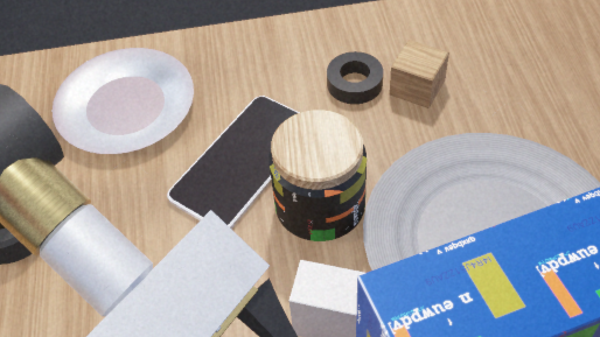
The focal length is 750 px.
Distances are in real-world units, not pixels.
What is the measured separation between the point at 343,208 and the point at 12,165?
29.4 cm

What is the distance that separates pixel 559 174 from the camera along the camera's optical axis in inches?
28.32

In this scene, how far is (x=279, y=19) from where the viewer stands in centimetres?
88.8

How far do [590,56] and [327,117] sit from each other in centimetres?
34.0

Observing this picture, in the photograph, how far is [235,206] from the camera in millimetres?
720

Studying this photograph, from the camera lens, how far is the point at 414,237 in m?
0.695

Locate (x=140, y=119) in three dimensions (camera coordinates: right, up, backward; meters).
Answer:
(-0.171, 0.053, -0.798)

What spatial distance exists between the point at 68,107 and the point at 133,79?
79 millimetres

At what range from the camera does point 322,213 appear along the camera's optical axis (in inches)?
25.93

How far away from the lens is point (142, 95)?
82.0 cm

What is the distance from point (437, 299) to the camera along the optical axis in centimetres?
33.1

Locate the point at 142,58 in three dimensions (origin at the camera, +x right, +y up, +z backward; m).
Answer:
(-0.179, 0.125, -0.842)

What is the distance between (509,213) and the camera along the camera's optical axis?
70.6cm

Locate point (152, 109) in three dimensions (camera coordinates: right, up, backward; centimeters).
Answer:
(-16.0, 6.5, -80.7)

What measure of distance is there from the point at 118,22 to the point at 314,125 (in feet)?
4.491

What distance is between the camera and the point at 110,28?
188.5 centimetres
